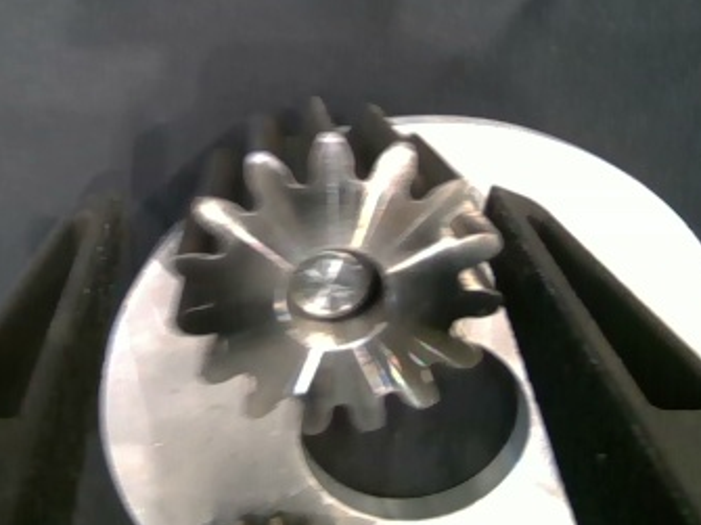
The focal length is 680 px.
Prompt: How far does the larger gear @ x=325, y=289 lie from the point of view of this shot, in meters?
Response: 0.106 m.

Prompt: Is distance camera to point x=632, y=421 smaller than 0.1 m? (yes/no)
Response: Yes.

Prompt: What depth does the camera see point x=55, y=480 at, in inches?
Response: 3.0 in.

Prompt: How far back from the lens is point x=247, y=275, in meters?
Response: 0.101 m.

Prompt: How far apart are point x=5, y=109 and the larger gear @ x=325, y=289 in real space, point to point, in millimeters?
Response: 75 mm.

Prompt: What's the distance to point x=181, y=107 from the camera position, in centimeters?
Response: 12.8 cm.

